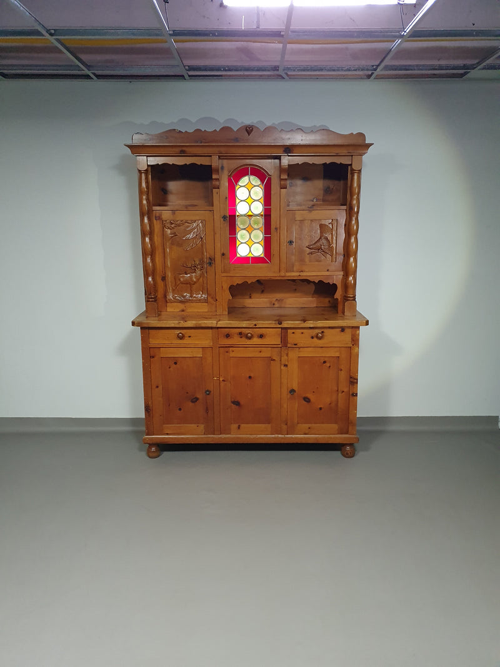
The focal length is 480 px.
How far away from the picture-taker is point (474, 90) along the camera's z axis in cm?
349

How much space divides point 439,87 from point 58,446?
391 centimetres

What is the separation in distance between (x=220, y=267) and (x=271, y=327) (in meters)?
0.56

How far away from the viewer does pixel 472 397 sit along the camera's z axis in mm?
3902

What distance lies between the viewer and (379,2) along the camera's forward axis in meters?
2.46

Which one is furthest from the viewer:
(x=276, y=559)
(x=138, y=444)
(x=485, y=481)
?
(x=138, y=444)

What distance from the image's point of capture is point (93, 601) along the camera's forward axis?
7.03ft

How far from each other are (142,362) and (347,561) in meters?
1.87

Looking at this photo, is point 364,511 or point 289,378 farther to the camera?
point 289,378

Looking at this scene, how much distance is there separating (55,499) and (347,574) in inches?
71.0

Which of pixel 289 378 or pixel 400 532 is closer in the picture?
pixel 400 532

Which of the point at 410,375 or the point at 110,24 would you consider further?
the point at 410,375

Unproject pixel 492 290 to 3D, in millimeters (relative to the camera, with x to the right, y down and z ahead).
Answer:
(1914, -336, 3764)

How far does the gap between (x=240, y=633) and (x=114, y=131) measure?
330 cm

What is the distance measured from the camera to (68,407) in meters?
3.93

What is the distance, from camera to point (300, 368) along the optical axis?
3.31 meters

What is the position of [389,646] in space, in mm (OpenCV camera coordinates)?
(556, 1249, 1903)

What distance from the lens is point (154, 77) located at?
340 centimetres

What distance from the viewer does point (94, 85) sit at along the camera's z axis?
348 centimetres

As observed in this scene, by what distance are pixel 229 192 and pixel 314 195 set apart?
0.66m

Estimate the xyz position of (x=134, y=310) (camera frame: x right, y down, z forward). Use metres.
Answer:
(-0.92, -0.18, 3.78)

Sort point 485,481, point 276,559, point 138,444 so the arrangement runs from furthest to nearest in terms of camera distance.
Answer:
point 138,444
point 485,481
point 276,559

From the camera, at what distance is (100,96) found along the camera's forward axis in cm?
350
